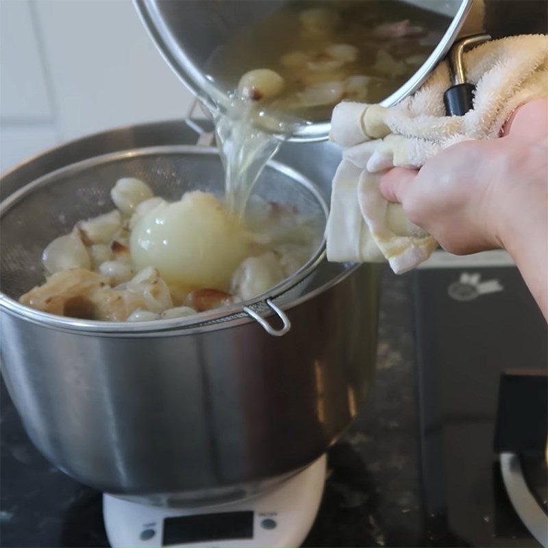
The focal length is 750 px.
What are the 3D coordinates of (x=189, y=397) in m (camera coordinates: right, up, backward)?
(-0.06, -0.08, -0.51)

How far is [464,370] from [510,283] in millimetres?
164

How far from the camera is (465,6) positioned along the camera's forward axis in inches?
17.8

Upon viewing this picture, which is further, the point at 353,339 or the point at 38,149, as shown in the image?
the point at 38,149

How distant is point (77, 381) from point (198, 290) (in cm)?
15

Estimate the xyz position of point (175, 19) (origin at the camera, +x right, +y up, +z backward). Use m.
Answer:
(-0.09, 0.23, -0.68)

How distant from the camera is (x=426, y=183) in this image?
421 mm

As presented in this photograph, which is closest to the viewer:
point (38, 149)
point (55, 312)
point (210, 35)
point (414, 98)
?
point (414, 98)

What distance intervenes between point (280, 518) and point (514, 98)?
0.38 m

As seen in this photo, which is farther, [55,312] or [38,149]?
[38,149]

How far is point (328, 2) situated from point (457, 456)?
0.44 meters

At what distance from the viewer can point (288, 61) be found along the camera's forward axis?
27.9 inches

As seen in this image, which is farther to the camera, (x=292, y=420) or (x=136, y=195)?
(x=136, y=195)

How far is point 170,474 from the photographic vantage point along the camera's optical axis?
551mm

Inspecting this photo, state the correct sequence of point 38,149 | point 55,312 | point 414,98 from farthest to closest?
point 38,149, point 55,312, point 414,98

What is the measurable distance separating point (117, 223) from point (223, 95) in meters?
0.17

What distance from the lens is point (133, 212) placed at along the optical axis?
0.76 meters

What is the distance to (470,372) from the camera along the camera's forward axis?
78cm

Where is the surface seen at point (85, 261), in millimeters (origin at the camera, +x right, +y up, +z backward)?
(-174, 12, -694)

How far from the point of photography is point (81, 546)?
0.64m

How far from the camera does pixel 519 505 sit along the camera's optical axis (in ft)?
2.15

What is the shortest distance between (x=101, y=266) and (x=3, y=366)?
0.50ft

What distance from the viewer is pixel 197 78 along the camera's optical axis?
2.29ft
